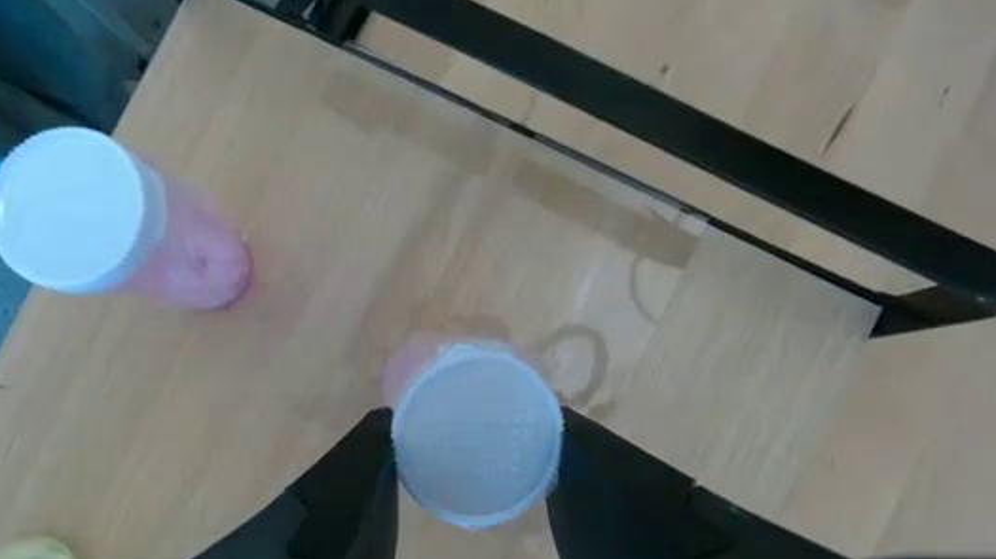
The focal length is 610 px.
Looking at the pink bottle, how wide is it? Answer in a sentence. I'd estimate 1.0 inches.
